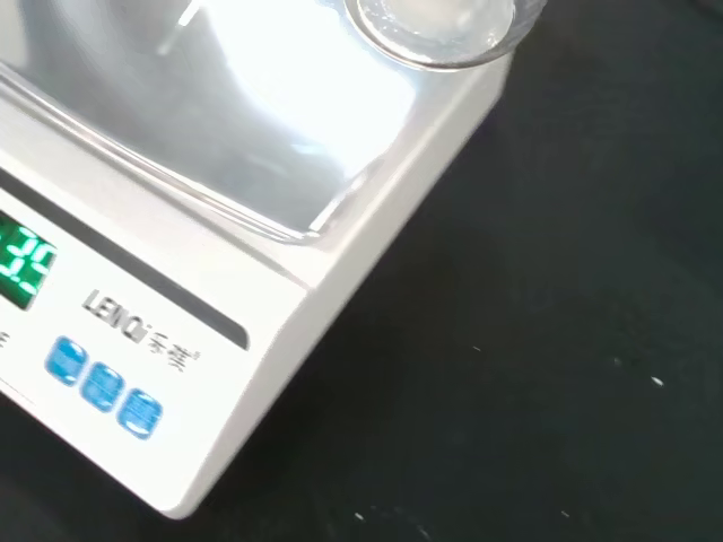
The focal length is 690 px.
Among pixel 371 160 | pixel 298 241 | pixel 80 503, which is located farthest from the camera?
pixel 80 503

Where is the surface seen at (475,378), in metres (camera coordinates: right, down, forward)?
(0.045, 0.044, 0.283)

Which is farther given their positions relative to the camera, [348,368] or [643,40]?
[643,40]

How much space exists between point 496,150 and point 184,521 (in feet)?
0.690

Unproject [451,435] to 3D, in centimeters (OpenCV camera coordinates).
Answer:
(3.4, 6.5, 27.3)

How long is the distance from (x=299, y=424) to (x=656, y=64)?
25.2 centimetres

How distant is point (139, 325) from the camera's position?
0.232 meters

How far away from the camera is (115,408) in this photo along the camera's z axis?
0.756ft

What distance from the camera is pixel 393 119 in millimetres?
245

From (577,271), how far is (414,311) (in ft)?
0.246

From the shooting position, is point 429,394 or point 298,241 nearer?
point 298,241

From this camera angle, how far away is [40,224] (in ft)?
0.794

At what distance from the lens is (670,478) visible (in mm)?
270

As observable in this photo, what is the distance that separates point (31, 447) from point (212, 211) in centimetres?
12.6

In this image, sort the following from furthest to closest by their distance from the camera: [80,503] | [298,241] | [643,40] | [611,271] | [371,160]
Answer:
1. [643,40]
2. [611,271]
3. [80,503]
4. [371,160]
5. [298,241]

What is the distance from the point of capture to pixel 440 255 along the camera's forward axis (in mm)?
305

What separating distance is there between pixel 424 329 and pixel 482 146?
0.098 metres

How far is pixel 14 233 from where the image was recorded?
0.244m

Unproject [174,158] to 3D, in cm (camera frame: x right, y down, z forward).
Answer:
(-6.3, -3.8, 23.1)

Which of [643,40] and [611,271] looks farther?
[643,40]

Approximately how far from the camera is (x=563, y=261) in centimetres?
30.6

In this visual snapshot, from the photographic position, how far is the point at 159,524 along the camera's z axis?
0.841 feet

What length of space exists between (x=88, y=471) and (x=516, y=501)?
16.2cm
